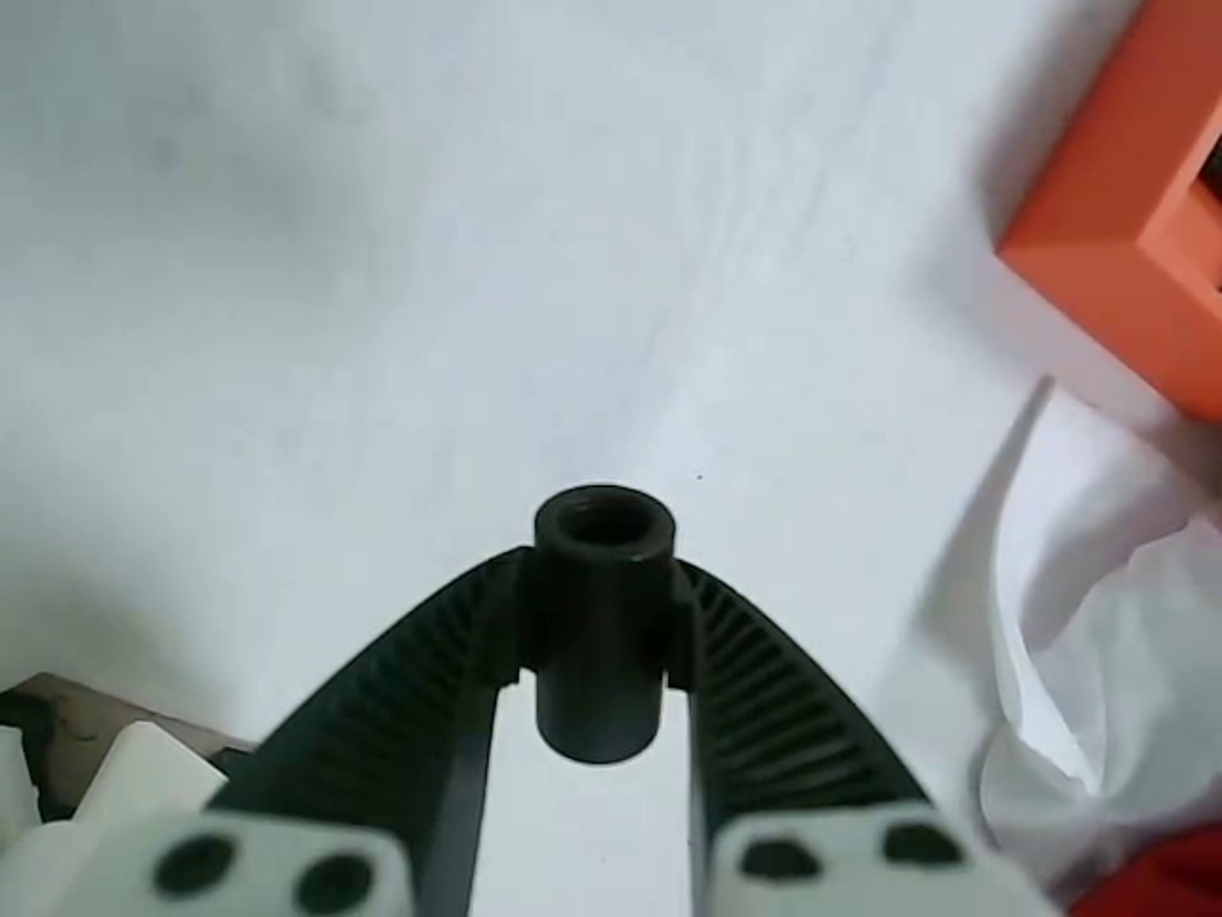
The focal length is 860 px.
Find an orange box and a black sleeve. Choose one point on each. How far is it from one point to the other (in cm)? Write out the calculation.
Orange box: pixel (1127, 230), depth ≈ 21.2 cm
Black sleeve: pixel (606, 652), depth ≈ 12.5 cm
Gap across the image ≈ 15.1 cm
Depth gap = 21.2 - 12.5 = 8.7 cm
Total distance = √(gap across the image² + depth gap²) = √(15.1² + 8.7²) = 17.4 cm
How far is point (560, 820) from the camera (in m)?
0.240
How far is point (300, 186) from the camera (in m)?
0.197
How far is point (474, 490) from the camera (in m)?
0.220
